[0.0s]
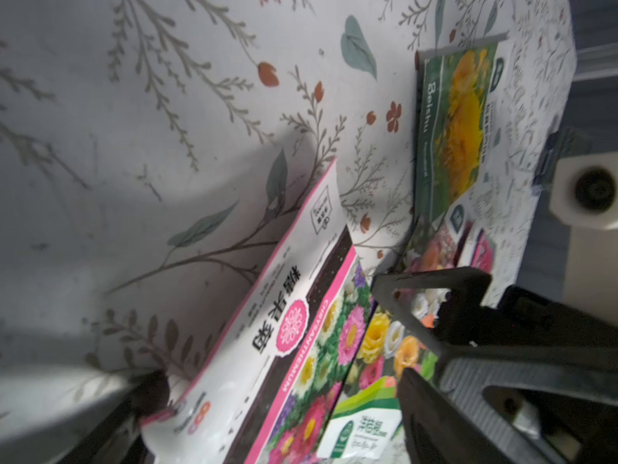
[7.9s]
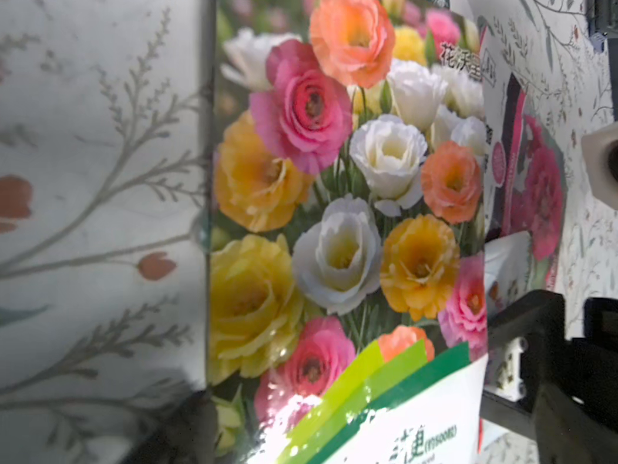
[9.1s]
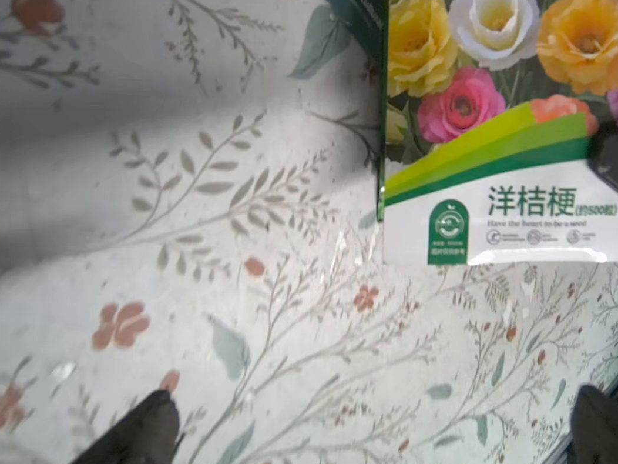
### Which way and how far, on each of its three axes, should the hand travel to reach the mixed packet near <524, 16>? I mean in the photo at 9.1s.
5.7cm to the right, 7.4cm up, 9.1cm forward

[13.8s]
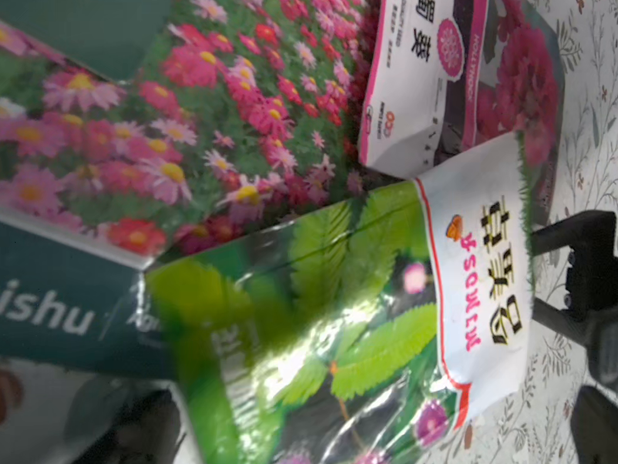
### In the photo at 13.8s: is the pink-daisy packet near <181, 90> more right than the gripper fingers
no

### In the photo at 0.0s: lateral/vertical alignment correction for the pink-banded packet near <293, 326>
0.7cm to the right, 0.2cm up

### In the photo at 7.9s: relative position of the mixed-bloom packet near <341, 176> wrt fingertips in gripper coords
0.8cm to the left, 3.5cm up, 5.0cm forward

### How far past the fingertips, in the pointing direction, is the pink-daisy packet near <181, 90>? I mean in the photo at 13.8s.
about 3.6cm

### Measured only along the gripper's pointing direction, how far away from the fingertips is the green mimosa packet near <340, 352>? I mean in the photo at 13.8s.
about 2.0cm

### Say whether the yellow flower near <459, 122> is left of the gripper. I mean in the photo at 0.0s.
no

